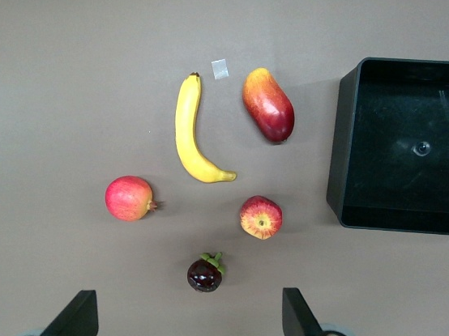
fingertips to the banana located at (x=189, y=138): 38.6 centimeters
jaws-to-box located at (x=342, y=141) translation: Right: 20.9 centimeters / up: 9.0 centimeters / forward: 32.3 centimeters
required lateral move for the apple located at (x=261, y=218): Right
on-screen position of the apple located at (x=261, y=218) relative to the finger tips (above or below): Above
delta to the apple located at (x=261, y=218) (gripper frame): Right: 9.0 centimeters / down: 3.3 centimeters / forward: 34.2 centimeters
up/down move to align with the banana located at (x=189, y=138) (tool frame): Up: 9.6 centimeters
